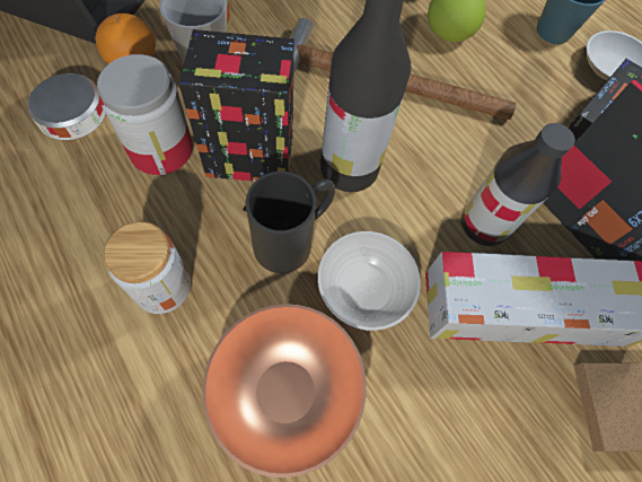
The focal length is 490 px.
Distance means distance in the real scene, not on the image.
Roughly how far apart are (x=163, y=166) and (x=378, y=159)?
0.26 metres

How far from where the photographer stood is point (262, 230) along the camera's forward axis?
1.523 feet

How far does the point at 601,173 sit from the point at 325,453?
39.7 cm

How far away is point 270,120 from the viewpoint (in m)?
0.49

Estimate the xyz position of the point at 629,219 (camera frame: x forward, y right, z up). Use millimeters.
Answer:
(520, 326, 23)

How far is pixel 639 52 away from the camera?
0.71m

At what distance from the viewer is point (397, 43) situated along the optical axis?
0.41 meters

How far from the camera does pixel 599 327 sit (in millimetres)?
486

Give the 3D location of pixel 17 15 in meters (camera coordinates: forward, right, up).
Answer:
(0.683, -0.436, 0.324)

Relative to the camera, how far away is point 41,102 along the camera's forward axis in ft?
1.94

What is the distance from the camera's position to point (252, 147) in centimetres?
53.6

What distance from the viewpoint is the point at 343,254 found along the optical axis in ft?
1.83

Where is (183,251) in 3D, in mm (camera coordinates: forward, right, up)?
(566, -158, -11)

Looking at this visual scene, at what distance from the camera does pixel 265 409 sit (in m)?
0.50

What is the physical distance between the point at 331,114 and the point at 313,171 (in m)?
0.13
